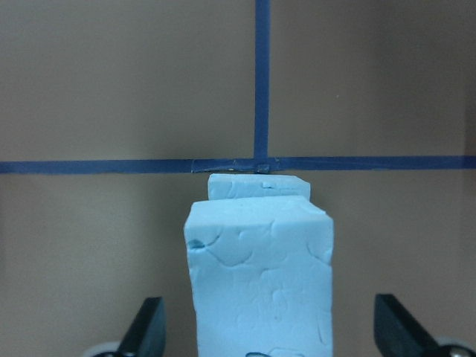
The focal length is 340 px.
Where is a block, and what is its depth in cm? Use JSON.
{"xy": [260, 251], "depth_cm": 16.7}
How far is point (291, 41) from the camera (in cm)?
25.0
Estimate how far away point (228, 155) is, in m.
0.26
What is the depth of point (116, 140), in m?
0.25
